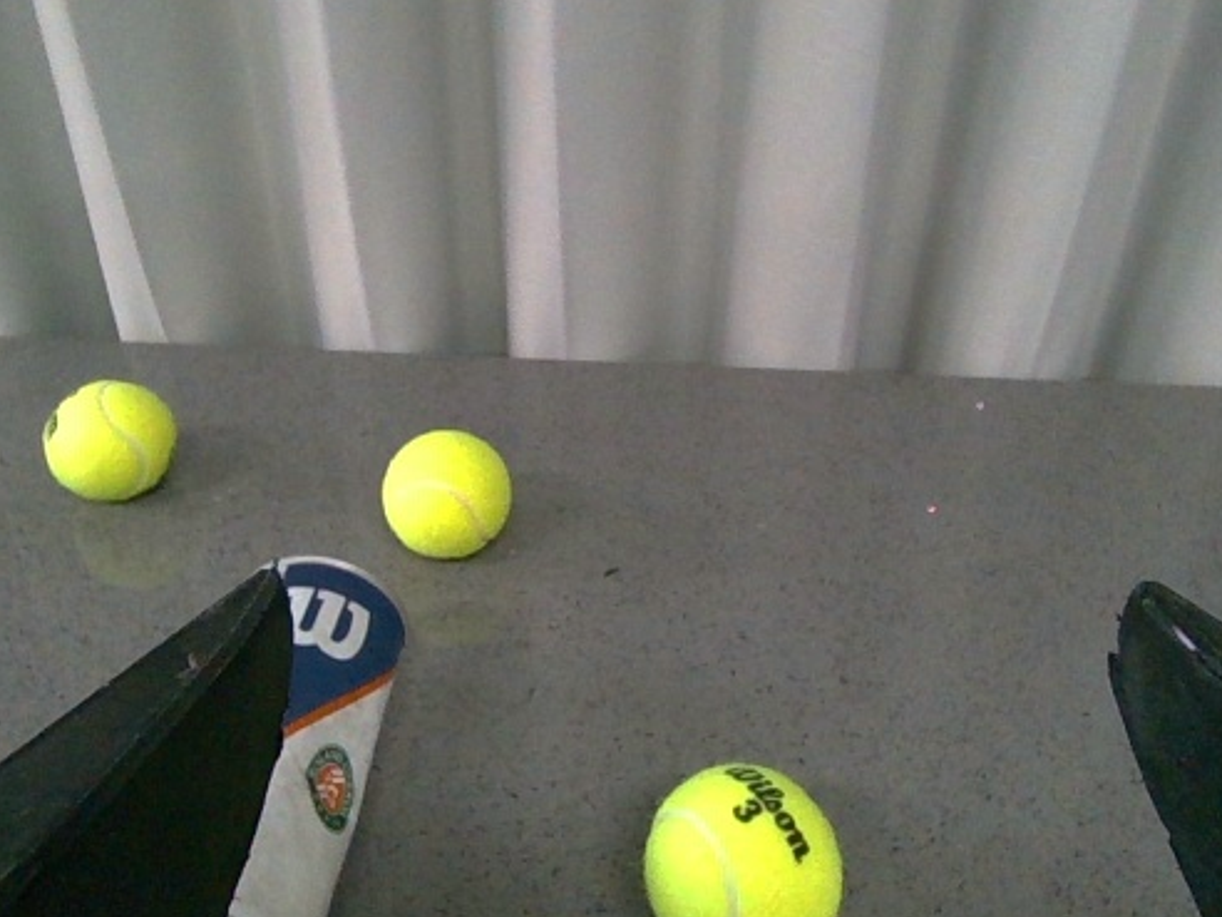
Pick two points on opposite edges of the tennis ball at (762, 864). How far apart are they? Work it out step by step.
Physical span ≈ 6.6 cm
Endpoints: (644, 864), (843, 864)
Apparent span = 843 - 644 = 199 px
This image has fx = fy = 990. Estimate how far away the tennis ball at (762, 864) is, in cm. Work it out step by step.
Depth = focal length × physical span / apparent span = 990 × 6.6 / 199 = 32.8 cm
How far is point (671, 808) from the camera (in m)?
0.340
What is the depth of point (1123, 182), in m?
0.650
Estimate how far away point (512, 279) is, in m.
0.700
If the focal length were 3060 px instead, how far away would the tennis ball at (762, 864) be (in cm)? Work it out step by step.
Depth = focal length × physical span / apparent span = 3060 × 6.6 / 199 = 101.5 cm
